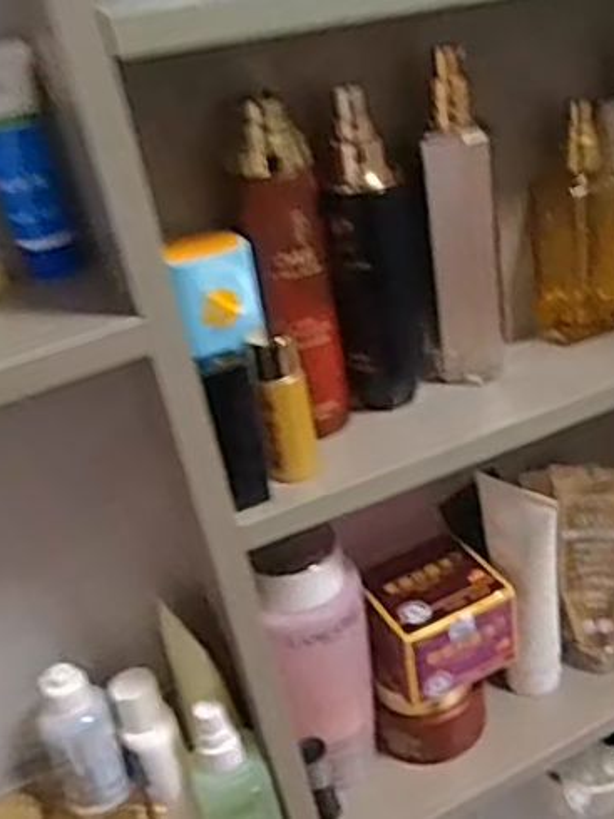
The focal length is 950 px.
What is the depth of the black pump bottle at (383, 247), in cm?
48.5
